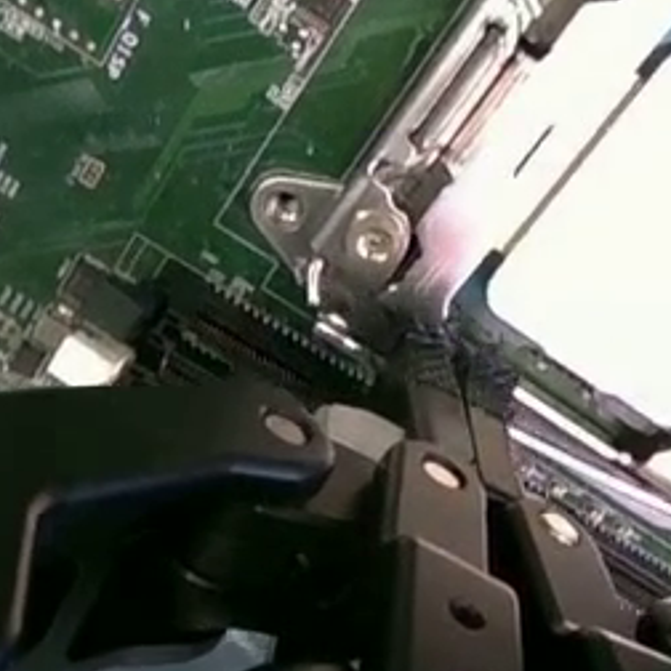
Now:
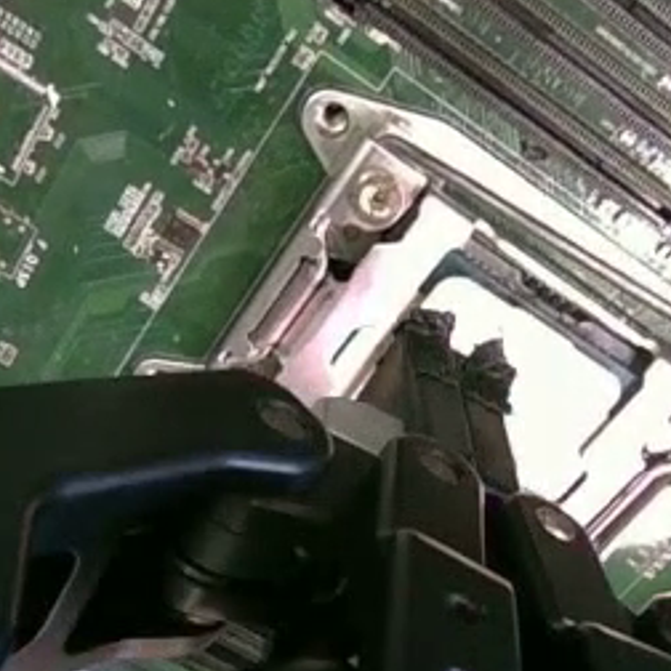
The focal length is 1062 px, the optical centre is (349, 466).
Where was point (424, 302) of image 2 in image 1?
[639, 94]
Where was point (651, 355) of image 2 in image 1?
out of view
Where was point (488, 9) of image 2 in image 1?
out of view
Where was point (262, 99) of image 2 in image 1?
out of view
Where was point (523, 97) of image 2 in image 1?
out of view
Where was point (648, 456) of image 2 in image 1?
out of view
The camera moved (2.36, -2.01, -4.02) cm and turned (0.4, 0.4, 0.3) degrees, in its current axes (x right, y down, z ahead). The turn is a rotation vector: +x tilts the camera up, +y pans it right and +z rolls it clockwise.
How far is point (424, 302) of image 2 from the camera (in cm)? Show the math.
Match in image 1: (639, 94)
Lens distortion: small
Corrected for the turn = (639, 94) rotated by (-0.4, -0.4, -0.3) degrees = (628, 102)
Disparity in x = 628 - 424 = 204 px
Pixels from centre = 628 - 349 = 279 px
Depth = (focal length * move right - pixels from centre * move ahead) / disparity = (1062 * 2.36 - 279 * (-4.02)) / 204 = (2506.32 - (-1121.58)) / 204 = 3627.9 / 204 = 17.8 cm
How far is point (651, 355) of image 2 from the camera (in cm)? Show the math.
Match in image 1: out of view, so can't triangulate
Estimated depth ~ 18.0 cm
